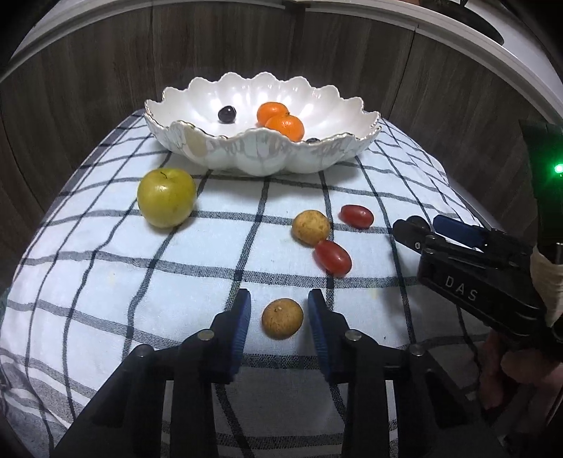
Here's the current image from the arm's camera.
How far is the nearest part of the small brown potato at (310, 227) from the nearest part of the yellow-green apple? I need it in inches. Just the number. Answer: 2.9
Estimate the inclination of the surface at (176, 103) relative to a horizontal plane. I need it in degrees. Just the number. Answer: 59
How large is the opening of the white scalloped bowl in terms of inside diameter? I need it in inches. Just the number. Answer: 10.7
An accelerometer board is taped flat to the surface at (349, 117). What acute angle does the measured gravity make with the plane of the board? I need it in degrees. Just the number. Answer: 31
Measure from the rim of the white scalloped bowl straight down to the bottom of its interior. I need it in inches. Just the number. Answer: 2.3
